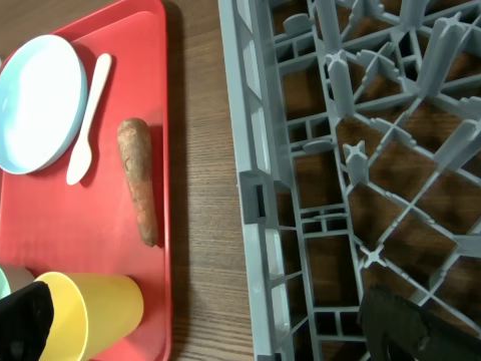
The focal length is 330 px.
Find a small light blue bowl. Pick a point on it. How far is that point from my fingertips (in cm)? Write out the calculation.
Where the fingertips would meet: pixel (205, 299), depth ≈ 9.5 cm
Small light blue bowl: pixel (39, 99), depth ≈ 43.3 cm
Ahead = object depth − fingertip depth = 43.3 − 9.5 = 33.8 cm
Right of the fingertips ≈ -22.3 cm
Down from the fingertips ≈ -14.2 cm
Straight-line distance = √(ahead² + right² + down²) = √(33.8² + (-22.3)² + (-14.2)²) = 42.9 cm
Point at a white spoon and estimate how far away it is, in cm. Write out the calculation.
Position in the image: (81, 154)
Edges: (74, 184), (107, 54)
Span in pixels = √((107 − 74)² + (184 − 54)²) = 134 px
Actual span ≈ 15.5 cm
Depth = focal length × actual span / span in pixels = 330 × 15.5 / 134 = 38.2 cm
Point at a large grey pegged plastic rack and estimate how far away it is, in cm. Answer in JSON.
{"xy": [266, 54], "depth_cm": 25.2}
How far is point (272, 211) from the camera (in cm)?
19.7
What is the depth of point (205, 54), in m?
0.328
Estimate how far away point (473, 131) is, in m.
0.143
